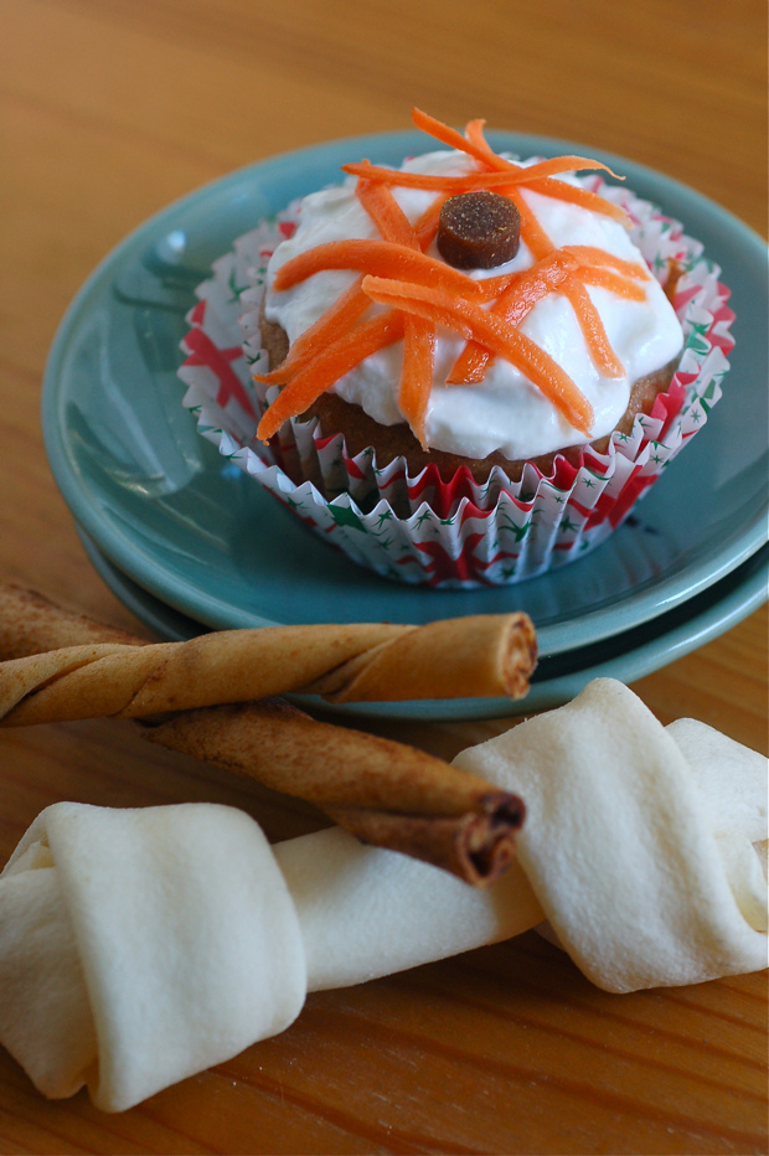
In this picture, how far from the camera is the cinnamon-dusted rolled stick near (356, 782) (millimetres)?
approximately 163 mm
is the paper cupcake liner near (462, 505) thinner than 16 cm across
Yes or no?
yes
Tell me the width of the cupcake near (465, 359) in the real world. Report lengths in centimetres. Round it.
approximately 8 cm
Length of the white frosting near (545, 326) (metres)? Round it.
approximately 0.05 m
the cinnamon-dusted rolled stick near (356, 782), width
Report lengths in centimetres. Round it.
approximately 1 cm
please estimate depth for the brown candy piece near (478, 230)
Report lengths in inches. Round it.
approximately 8 in
